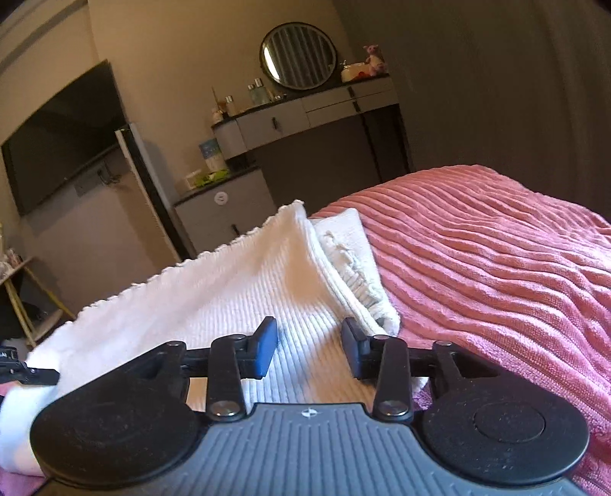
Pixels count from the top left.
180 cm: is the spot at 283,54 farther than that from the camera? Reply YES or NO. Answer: NO.
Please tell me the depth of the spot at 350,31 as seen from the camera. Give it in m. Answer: Maybe 1.262 m.
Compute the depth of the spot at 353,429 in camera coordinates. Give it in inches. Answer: Estimated at 2.0 in.
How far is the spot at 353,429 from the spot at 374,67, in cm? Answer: I'd say 161.9 cm.
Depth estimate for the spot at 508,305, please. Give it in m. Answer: Its depth is about 0.130 m.
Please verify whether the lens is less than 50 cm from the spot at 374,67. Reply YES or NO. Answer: NO.
